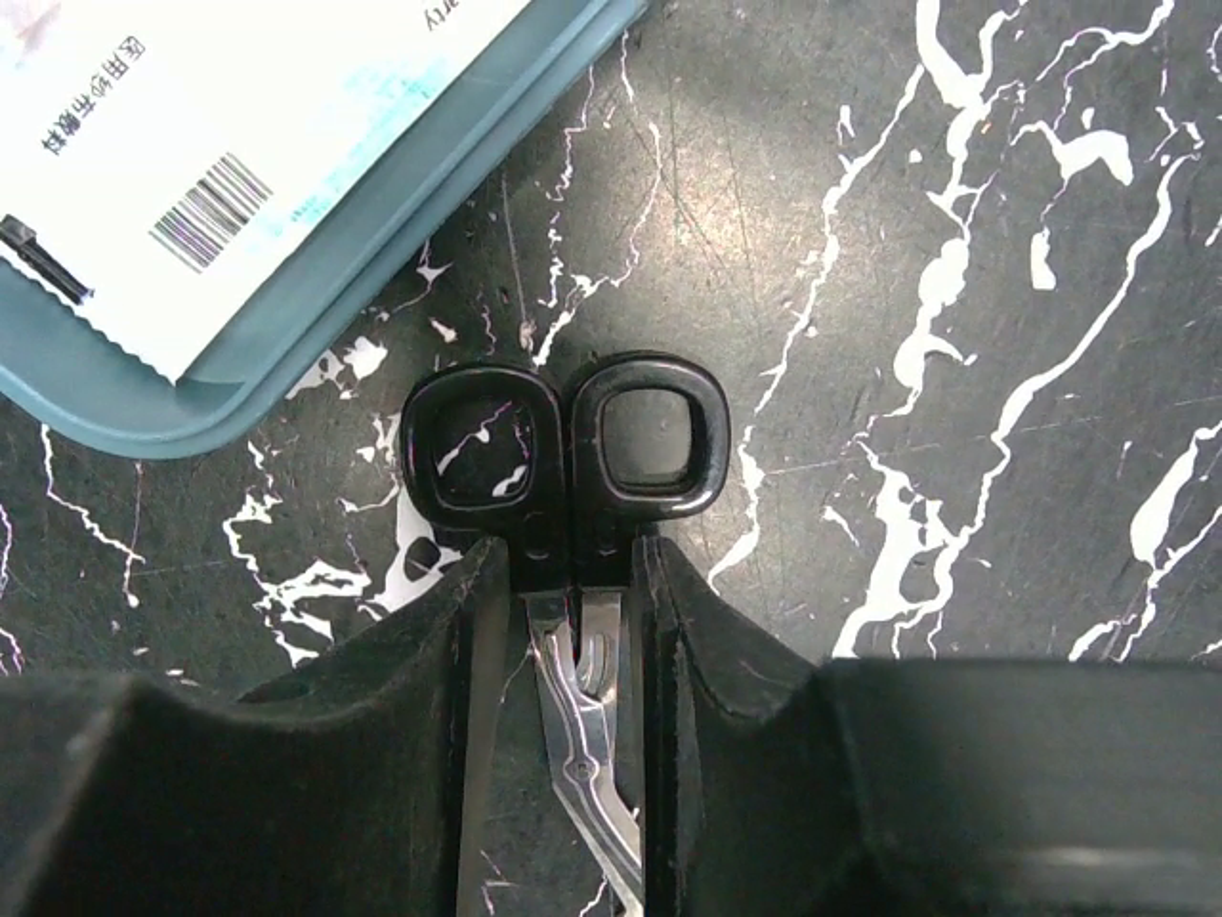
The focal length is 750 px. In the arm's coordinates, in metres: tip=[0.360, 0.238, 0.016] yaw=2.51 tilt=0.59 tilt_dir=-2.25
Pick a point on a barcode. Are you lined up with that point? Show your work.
Barcode: at (212, 211)
Going straight down, the gripper lands at: (571, 550)
Gap right in the image ≈ -0.059 m
Gap up in the image ≈ 0.064 m
Image right, in the arm's axes = (cos(yaw), sin(yaw)) = (cos(2.51), sin(2.51)) = (-0.807, 0.590)
Image up, in the arm's axes = (-sin(yaw), cos(yaw)) = (-0.590, -0.807)
Move = gap right × image right + gap up × image up = -0.059 × (-0.807, 0.590) + 0.064 × (-0.590, -0.807) = (0.010, -0.086) m
New position = tip + move = (0.360, 0.238) + (0.010, -0.086) = (0.370, 0.152) m
Distance to move = √(0.010² + (-0.086)²) = 0.087 m
Lined up (within 0.02 m)? 0.087 ≥ 0.02, so no
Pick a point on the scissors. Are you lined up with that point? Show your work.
Scissors: at (566, 451)
Going straight down, the gripper lands at: (571, 550)
Gap right in the image ≈ 0.000 m
Gap up in the image ≈ 0.021 m
Image right, in the arm's axes = (cos(yaw), sin(yaw)) = (cos(2.51), sin(2.51)) = (-0.807, 0.590)
Image up, in the arm's axes = (-sin(yaw), cos(yaw)) = (-0.590, -0.807)
Move = gap right × image right + gap up × image up = 0.000 × (-0.807, 0.590) + 0.021 × (-0.590, -0.807) = (-0.012, -0.017) m
New position = tip + move = (0.360, 0.238) + (-0.012, -0.017) = (0.348, 0.221) m
Distance to move = √((-0.012)² + (-0.017)²) = 0.021 m
Lined up (within 0.02 m)? 0.021 ≥ 0.02, so no
